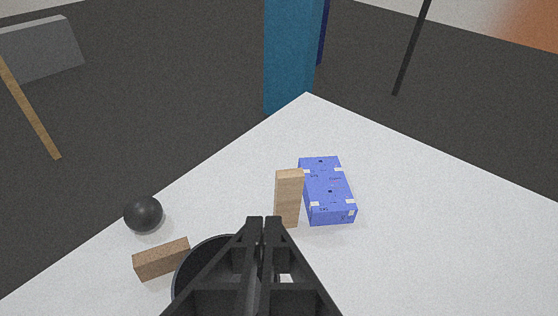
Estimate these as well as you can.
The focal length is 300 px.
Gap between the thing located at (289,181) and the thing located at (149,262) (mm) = 131
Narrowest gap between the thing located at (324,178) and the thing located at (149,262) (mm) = 189
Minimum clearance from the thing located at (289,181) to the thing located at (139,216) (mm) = 174
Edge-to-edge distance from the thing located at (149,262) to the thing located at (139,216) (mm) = 48
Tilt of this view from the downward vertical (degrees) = 47
